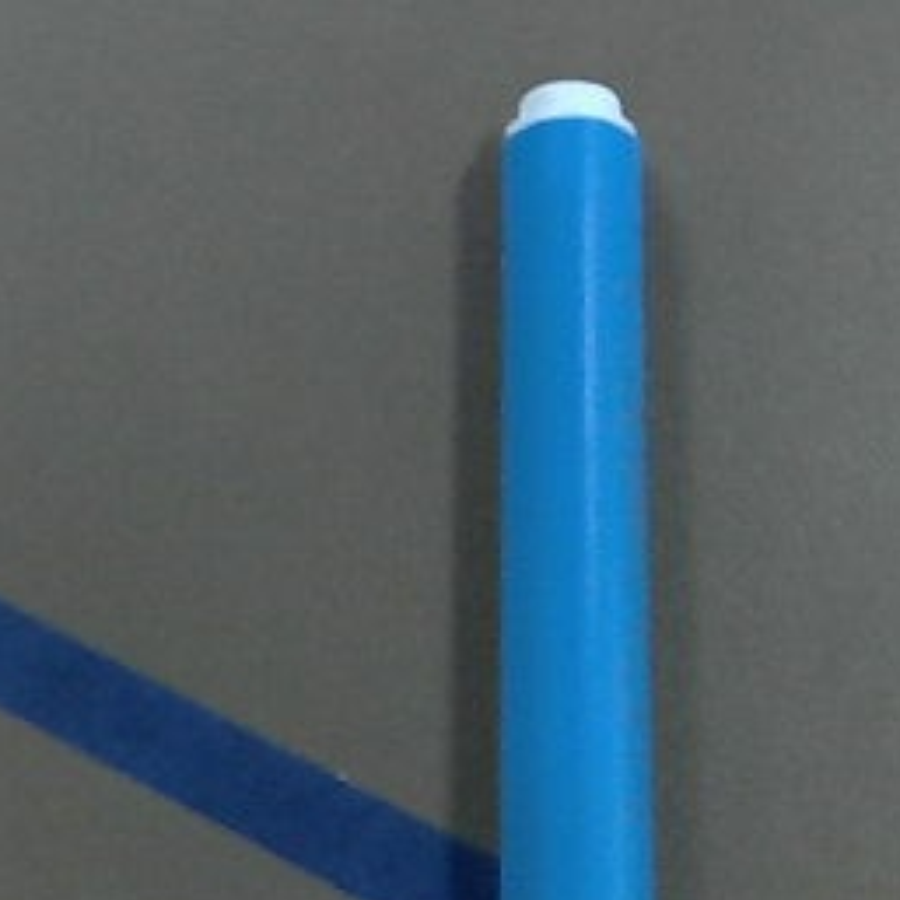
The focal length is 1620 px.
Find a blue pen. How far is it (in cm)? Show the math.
Location: (576, 576)
Edge pixels: (502, 569), (646, 569)
Size in the image = 646 - 502 = 144 px
Physical size ≈ 1.5 cm
Distance = focal length * physical size / size in the image = 1620 * 1.5 / 144 = 16.9 cm
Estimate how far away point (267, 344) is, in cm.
18.8
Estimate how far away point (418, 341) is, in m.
0.19
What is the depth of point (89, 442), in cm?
18.6
